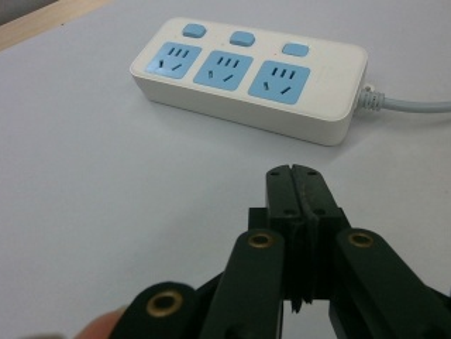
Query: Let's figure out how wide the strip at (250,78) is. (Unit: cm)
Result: Around 7.4 centimeters, I'd say.
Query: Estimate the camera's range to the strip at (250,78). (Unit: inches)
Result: Roughly 8.3 inches from the viewpoint.
